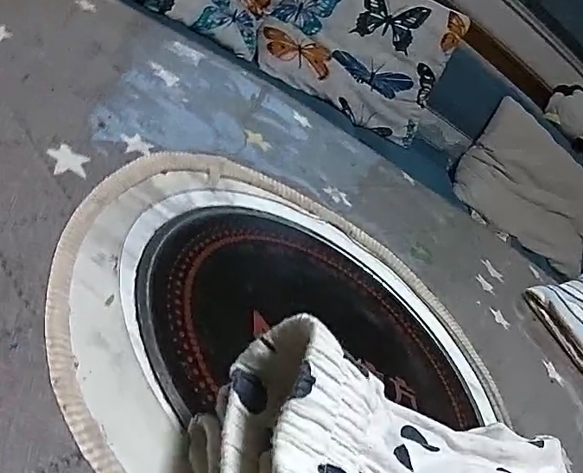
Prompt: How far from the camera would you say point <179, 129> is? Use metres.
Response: 0.426

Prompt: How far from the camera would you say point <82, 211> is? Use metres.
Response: 0.302

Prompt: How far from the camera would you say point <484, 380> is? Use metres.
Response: 0.435

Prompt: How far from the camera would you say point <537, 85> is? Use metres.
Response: 2.551

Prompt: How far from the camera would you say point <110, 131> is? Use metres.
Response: 0.370

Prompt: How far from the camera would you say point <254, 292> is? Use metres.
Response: 0.344

